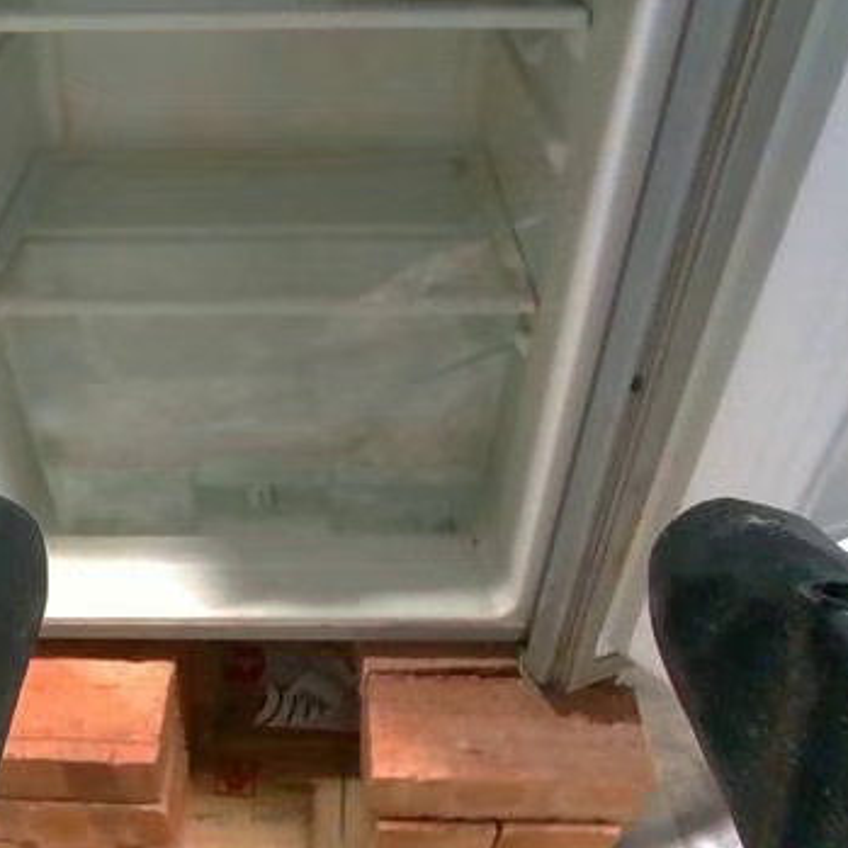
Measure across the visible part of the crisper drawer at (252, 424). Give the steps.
True size ≈ 34.9 cm
Edge pixels: (27, 424), (499, 424)
Size in the image = 499 - 27 = 472 px
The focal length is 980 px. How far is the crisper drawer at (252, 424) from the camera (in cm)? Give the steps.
Distance = focal length * true size / size in the image = 980 * 34.9 / 472 = 72.5 cm
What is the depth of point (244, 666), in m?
0.97
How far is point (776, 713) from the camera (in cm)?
7.7
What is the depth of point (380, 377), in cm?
69.1
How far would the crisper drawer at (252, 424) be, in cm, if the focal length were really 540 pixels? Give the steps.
Distance = focal length * true size / size in the image = 540 * 34.9 / 472 = 39.9 cm
